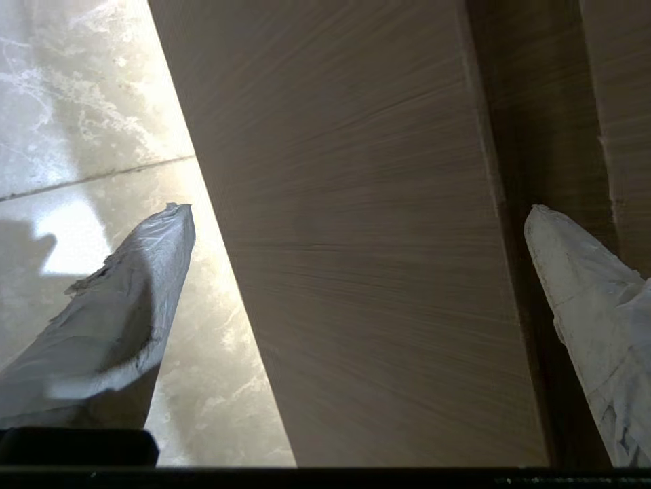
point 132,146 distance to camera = 20 inches
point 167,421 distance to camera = 21 inches
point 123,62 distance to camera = 20 inches
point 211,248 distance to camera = 22 inches
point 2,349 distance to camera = 17 inches
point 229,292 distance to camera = 22 inches
